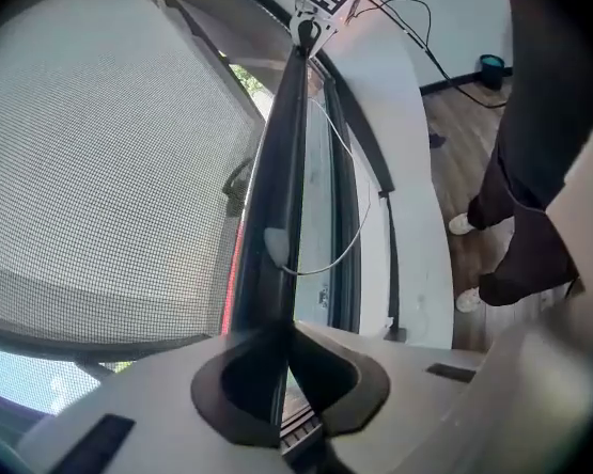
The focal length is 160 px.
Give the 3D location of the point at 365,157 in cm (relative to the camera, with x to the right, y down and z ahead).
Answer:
(38.7, -43.9, 80.8)

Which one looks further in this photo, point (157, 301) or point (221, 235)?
point (221, 235)

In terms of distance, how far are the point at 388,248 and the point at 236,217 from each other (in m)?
0.91

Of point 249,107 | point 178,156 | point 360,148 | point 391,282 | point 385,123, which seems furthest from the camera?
point 391,282

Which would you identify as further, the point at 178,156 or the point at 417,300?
the point at 417,300

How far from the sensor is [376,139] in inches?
27.65

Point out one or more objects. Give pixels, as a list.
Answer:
- mesh [93,156]

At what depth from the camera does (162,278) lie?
0.26 metres

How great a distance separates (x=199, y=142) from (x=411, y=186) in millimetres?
1216

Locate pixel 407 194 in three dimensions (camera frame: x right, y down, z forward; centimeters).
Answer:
(75.4, -28.4, 96.4)

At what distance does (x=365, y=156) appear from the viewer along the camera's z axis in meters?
0.80

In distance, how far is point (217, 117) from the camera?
393mm

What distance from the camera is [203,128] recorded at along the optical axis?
0.35 metres

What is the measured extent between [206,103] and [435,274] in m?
1.28

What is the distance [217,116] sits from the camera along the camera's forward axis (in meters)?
0.39

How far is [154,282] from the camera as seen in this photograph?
240 mm

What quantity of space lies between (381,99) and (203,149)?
0.73 meters

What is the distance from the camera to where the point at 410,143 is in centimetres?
69.0
